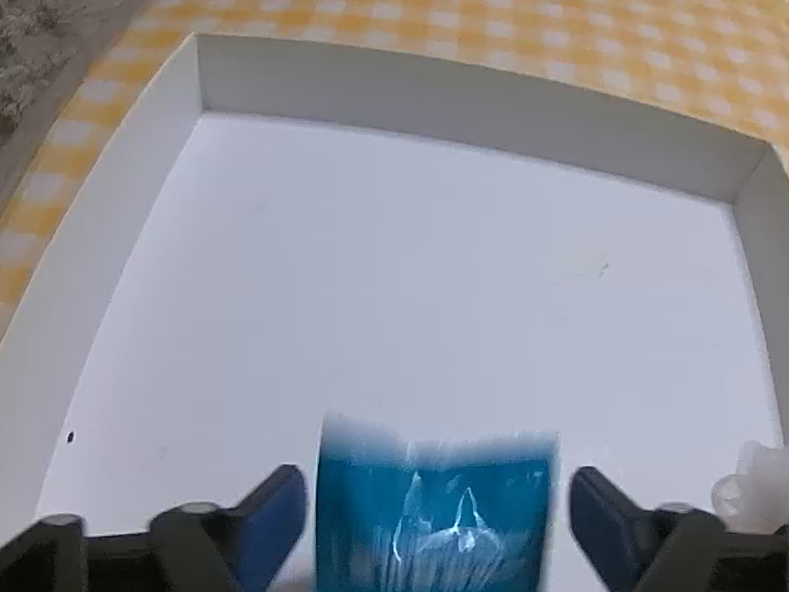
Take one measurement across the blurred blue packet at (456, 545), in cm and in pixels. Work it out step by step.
Real span ≈ 4.9 cm
Edge pixels: (315, 535), (544, 552)
Apparent span = √((544 - 315)² + (552 - 535)²) = 230 px
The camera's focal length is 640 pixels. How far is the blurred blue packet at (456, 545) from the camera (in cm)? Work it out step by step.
Distance = focal length × real span / apparent span = 640 × 4.9 / 230 = 13.6 cm
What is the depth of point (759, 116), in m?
0.398
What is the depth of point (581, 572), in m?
0.215
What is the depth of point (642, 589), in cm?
7.5
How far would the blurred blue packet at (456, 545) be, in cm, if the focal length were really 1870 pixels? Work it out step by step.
Distance = focal length × real span / apparent span = 1870 × 4.9 / 230 = 39.8 cm
